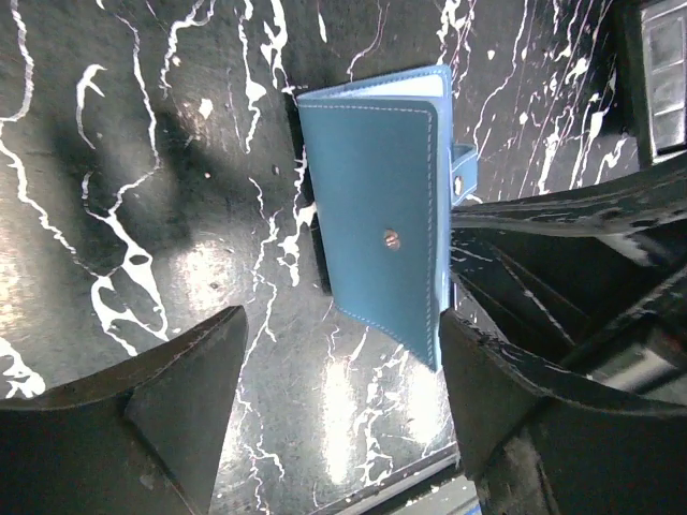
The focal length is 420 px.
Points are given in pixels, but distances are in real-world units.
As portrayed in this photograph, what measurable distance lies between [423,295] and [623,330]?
7.0 cm

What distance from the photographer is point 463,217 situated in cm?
15.9

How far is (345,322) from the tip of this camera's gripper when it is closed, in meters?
0.089

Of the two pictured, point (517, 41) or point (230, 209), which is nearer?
point (230, 209)

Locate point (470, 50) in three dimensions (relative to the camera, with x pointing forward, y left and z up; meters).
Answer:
(0.216, -0.065, 0.109)

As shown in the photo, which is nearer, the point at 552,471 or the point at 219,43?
the point at 552,471

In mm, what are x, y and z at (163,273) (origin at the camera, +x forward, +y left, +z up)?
(175, 76, -5)

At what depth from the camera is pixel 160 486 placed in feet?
0.269

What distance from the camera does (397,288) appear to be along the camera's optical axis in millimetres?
179

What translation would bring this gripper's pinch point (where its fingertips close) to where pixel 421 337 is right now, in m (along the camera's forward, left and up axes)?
(0.032, -0.035, -0.014)

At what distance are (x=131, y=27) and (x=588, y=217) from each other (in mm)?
160

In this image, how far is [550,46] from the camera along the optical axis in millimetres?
244

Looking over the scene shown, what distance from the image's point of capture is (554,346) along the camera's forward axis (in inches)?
5.87

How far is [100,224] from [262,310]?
0.081 m

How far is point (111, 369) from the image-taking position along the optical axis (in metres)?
0.087

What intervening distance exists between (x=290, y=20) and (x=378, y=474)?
0.963 ft

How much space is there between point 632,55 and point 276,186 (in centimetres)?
22.8

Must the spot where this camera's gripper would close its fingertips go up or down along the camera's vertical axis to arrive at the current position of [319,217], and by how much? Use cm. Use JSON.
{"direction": "up", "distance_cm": 4.0}

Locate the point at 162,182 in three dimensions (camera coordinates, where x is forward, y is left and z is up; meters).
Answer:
(0.162, 0.071, 0.031)

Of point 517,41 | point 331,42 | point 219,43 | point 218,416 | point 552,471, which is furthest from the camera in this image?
point 517,41

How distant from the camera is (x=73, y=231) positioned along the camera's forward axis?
0.152 m

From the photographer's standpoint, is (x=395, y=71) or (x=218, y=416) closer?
(x=218, y=416)

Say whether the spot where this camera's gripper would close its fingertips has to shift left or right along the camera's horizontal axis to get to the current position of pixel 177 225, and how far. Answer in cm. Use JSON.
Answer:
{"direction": "left", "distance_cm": 6.7}

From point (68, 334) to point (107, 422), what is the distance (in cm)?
12.5

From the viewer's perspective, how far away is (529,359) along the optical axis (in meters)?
0.096

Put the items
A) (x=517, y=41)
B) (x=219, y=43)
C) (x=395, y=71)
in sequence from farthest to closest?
(x=517, y=41), (x=395, y=71), (x=219, y=43)

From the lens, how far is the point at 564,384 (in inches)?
3.19
